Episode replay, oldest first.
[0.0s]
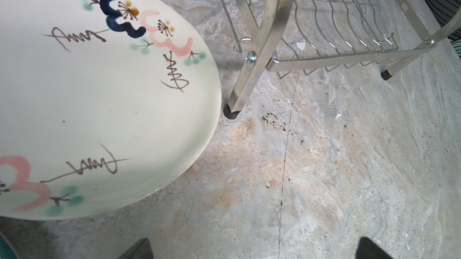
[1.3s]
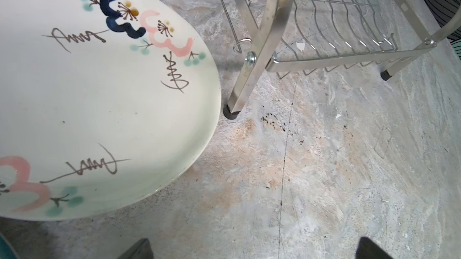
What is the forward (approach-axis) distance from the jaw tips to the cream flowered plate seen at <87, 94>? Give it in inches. Roughly 4.1 inches ahead of the tips.
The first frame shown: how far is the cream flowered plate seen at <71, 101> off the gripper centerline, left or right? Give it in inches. Approximately 5.5 inches to the left.
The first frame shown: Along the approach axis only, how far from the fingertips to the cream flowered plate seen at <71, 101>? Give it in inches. 3.8 inches more.
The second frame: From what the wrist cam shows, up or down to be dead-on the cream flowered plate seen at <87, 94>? Up in the wrist-cam view.
